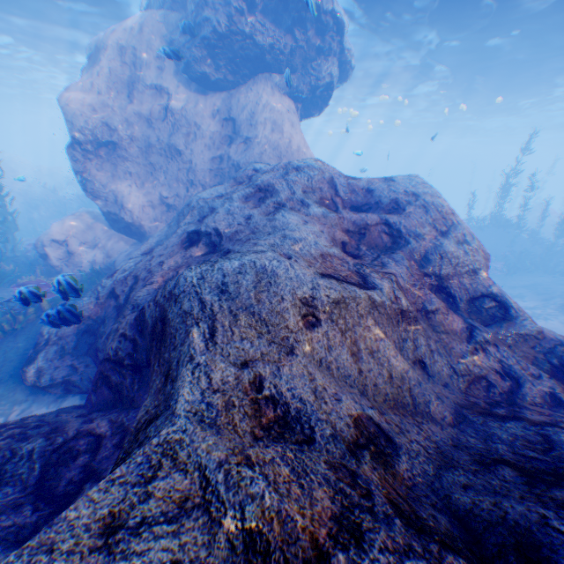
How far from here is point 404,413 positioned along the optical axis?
2.91 m

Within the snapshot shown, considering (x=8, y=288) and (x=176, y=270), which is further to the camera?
(x=8, y=288)

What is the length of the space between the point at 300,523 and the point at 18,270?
14388 millimetres

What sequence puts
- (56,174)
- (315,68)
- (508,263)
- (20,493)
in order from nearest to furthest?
(20,493), (315,68), (508,263), (56,174)

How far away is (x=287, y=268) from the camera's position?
3127 mm

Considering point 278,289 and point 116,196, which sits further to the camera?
point 116,196

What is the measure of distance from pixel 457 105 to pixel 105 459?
38.7 meters

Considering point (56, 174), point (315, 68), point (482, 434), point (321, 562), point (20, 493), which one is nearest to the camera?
point (321, 562)

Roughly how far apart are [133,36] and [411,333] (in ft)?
46.5

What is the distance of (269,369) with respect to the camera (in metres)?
2.51

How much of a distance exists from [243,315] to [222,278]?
549mm

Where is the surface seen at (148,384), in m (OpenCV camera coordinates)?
(-1.93, 1.48, 4.07)

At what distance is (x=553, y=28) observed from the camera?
46.3 ft

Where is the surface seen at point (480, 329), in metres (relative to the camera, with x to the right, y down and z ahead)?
(3.25, 0.77, 4.62)

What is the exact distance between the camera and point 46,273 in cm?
1082

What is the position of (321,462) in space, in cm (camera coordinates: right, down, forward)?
(27, 125, 196)

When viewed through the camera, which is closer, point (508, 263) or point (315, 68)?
point (315, 68)

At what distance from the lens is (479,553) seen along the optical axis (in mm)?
1675

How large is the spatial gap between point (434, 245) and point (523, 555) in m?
4.72

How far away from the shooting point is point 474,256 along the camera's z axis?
5.52 metres

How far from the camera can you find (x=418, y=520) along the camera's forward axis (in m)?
1.72

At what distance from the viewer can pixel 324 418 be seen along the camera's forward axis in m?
2.29

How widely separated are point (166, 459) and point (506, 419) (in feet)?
11.4
